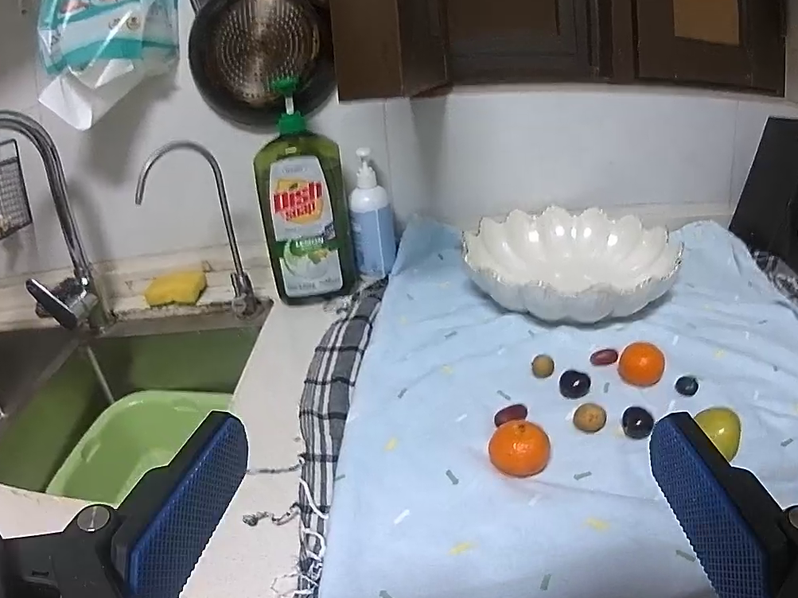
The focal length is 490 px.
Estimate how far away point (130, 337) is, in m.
0.621
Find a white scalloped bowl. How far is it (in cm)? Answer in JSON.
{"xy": [575, 268], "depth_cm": 66.7}
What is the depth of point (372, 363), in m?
0.492
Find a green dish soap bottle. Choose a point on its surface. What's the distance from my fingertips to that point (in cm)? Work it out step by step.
Where the fingertips would meet: at (447, 403), depth ≈ 13.1 cm
Green dish soap bottle: at (297, 167), depth ≈ 56.1 cm
Ahead = object depth − fingertip depth = 56.1 − 13.1 = 43.0 cm
Right of the fingertips ≈ -18.2 cm
Down from the fingertips ≈ -16.6 cm
Distance = √(ahead² + right² + down²) = √(43.0² + (-18.2)² + (-16.6)²) = 49.6 cm
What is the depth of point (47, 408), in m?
0.498
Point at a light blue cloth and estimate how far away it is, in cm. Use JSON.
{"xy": [474, 591], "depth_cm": 25.5}
